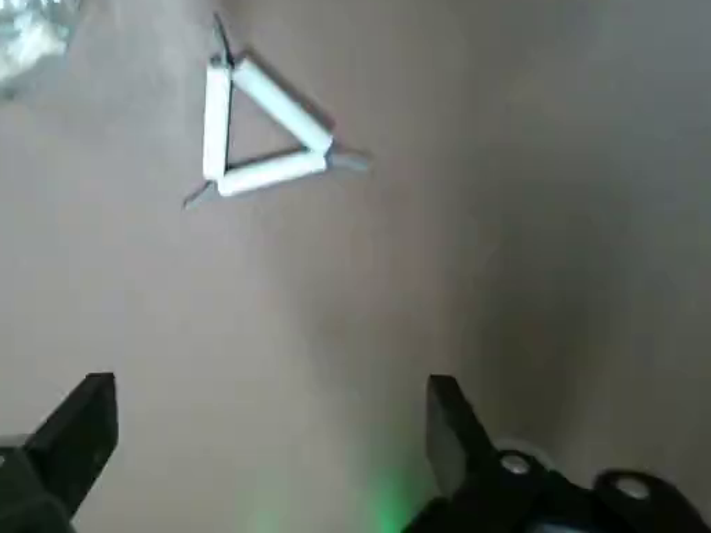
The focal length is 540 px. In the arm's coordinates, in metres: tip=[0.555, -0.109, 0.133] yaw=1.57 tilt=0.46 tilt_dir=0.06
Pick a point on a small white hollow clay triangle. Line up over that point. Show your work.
Small white hollow clay triangle: at (261, 137)
Going straight down, the gripper lands at: (282, 164)
Error right in the picture: about -0.010 m
Error up in the picture: about 0.013 m
Picture right, in the arm's axes = (cos(yaw), sin(yaw)) = (cos(1.57), sin(1.57)) = (0.001, 1.000)
Picture up, in the arm's axes = (-sin(yaw), cos(yaw)) = (-1.000, 0.001)
Move = error right * picture right + error up * picture up = -0.010 * (0.001, 1.000) + 0.013 * (-1.000, 0.001) = (-0.013, -0.010) m
New position = tip + move = (0.555, -0.109) + (-0.013, -0.010) = (0.542, -0.119) m
Distance to move = sqrt((-0.013)^2 + (-0.010)^2) = 0.016 m
Already lined up (within 0.02 m)? 0.016 < 0.02, so yes
